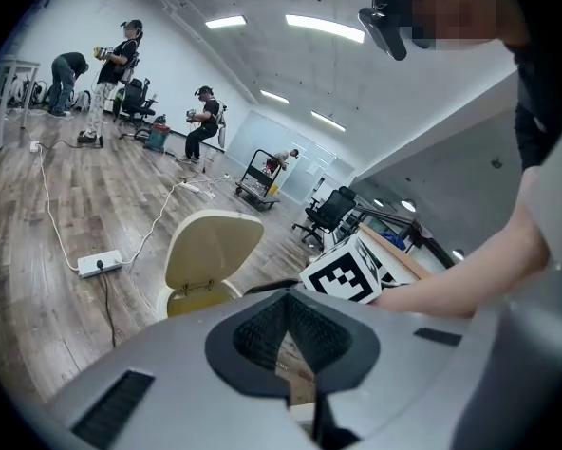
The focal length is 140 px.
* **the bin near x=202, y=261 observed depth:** 0.27 m
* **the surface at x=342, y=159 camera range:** 4.88 m
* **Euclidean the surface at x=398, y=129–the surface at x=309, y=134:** 3.19 m
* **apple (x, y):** not in the image
